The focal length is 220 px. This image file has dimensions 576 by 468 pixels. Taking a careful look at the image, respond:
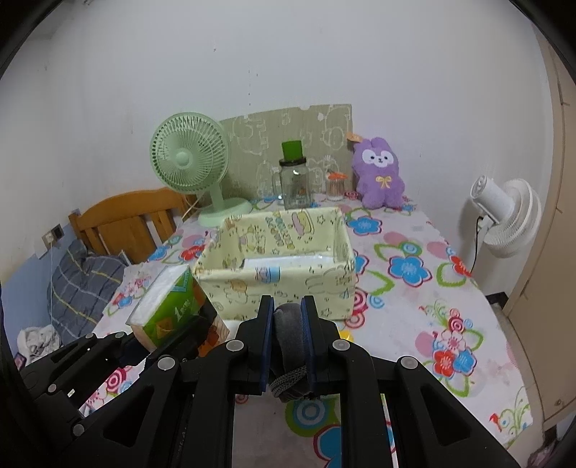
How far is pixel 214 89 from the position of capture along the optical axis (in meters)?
0.535

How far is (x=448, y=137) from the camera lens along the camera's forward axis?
520 millimetres

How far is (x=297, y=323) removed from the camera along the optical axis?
0.105 m

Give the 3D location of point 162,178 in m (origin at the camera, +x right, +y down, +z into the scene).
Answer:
(-0.320, -0.178, 0.492)

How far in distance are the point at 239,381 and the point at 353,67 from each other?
721 mm

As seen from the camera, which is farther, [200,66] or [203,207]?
[203,207]

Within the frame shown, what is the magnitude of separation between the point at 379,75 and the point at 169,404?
754 mm

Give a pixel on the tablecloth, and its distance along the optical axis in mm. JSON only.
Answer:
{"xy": [414, 324], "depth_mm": 246}

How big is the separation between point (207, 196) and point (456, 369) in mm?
805

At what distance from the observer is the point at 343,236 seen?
0.905ft

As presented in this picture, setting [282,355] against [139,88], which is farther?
[139,88]

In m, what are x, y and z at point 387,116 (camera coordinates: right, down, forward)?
(0.302, -0.392, 0.531)

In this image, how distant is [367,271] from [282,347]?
0.283 m

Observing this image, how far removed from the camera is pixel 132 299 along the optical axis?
0.367 meters

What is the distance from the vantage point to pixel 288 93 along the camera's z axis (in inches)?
21.06

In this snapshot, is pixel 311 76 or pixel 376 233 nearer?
pixel 376 233

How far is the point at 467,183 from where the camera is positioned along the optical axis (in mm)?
586

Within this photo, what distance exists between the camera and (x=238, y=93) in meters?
0.543
